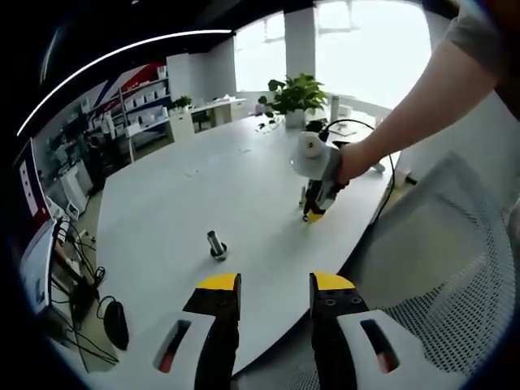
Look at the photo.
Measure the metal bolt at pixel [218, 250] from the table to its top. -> 67 millimeters
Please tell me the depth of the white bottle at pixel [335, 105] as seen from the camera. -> 1086 millimeters
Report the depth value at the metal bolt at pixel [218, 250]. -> 311 millimeters
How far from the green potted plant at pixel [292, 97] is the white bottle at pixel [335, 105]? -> 412 millimeters
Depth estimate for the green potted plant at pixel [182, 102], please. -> 2662 millimeters
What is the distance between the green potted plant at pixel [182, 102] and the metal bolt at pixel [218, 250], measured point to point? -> 3473 millimeters
